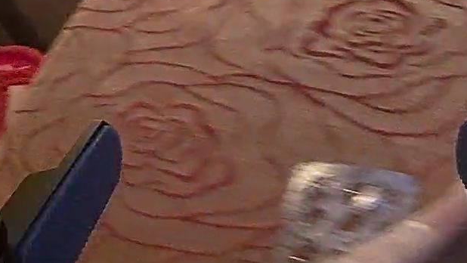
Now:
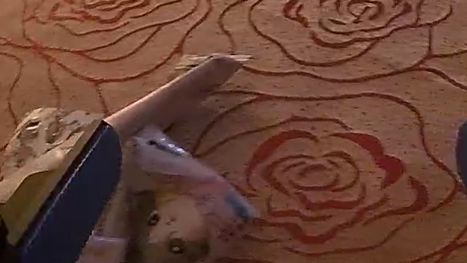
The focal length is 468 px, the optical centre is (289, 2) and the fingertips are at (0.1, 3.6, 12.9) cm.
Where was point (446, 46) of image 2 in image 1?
out of view
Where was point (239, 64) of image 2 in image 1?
out of view
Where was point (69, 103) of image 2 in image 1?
[359, 159]
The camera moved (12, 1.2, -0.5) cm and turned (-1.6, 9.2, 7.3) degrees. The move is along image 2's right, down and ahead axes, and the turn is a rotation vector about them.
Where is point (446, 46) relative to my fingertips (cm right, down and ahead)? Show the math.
In image 1: out of view, so can't triangulate
Estimated depth ≈ 21.6 cm
Right of the camera ≈ 7.6 cm
Down from the camera ≈ 2.1 cm
Offset = (right, down, depth) - fingertips = (7.6, 2.1, 21.6) - (0.1, 3.6, 12.9) = (7.5, -1.5, 8.7) cm
Between the fingers? no
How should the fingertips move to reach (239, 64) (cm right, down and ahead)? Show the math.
In image 1: out of view, so can't triangulate
Estimated depth ≈ 19.2 cm
Right of the camera = (x - centre x) · depth / focal length = (239 - 289) · 19.2 / 468 = -2.1 cm
Down from the camera = (y - centre y) · depth / focal length = (64 - 2) · 19.2 / 468 = 2.5 cm
Offset = (right, down, depth) - fingertips = (-2.1, 2.5, 19.2) - (0.1, 3.6, 12.9) = (-2.2, -1.1, 6.3) cm
Between the fingers? no
